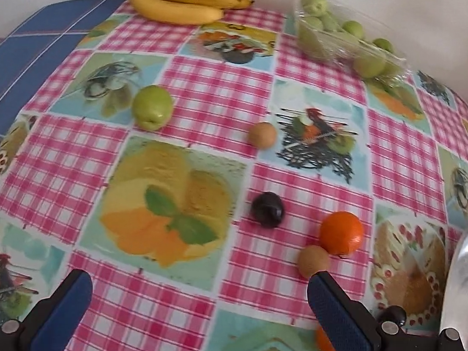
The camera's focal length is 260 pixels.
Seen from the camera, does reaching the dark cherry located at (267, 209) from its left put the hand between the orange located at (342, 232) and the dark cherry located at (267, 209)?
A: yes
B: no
B

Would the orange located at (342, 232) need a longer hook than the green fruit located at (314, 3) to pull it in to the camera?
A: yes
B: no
B

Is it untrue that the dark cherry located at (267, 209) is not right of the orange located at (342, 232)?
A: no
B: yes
A

